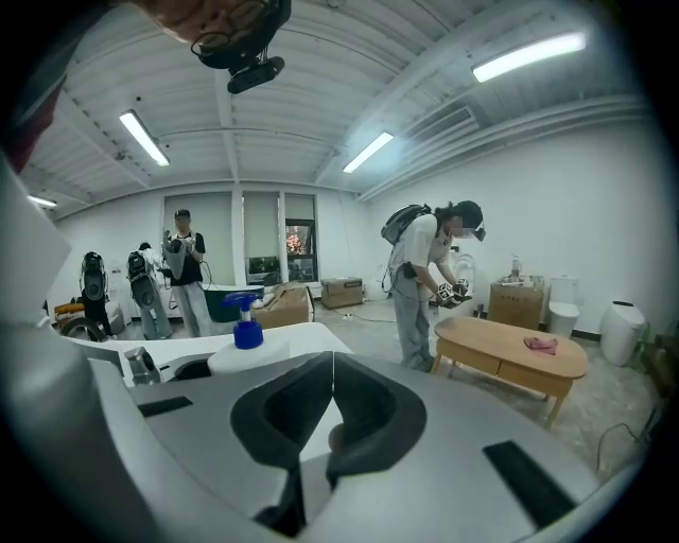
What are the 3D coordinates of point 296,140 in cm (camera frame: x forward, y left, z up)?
(203.7, 65.1, 209.7)

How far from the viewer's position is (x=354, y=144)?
219.6 centimetres

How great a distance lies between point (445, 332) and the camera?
896 mm

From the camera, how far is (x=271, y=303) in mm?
1716

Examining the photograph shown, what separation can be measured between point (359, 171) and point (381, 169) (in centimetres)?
47.4

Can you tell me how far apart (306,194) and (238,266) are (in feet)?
7.266

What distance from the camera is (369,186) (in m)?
3.617

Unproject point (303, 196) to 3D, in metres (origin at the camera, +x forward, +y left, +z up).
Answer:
(3.569, 0.818, 1.858)

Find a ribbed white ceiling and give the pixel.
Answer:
[318, 95]

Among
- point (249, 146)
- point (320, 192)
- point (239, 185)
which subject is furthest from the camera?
point (320, 192)

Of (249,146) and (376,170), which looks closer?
(249,146)

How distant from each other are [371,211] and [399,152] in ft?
6.276

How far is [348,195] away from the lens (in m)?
3.859

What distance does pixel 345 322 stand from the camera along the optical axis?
230.1 cm

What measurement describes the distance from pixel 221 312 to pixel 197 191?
96.23 inches

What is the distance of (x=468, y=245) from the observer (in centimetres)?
206.6

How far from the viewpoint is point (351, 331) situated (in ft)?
6.614

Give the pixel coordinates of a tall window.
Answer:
(299, 249)

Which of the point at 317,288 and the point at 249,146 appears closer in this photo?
the point at 249,146
